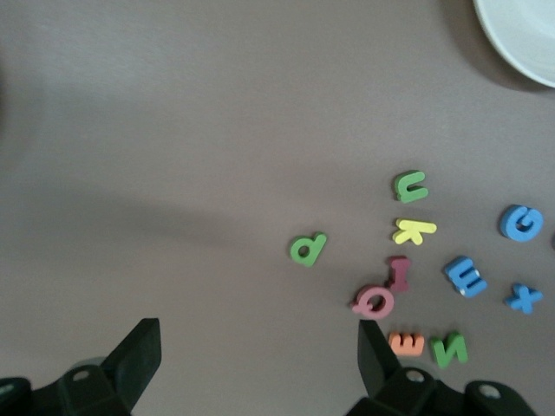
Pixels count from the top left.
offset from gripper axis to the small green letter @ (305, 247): 3 centimeters right, 2 centimeters up
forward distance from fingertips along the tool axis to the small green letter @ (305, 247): 14 centimeters
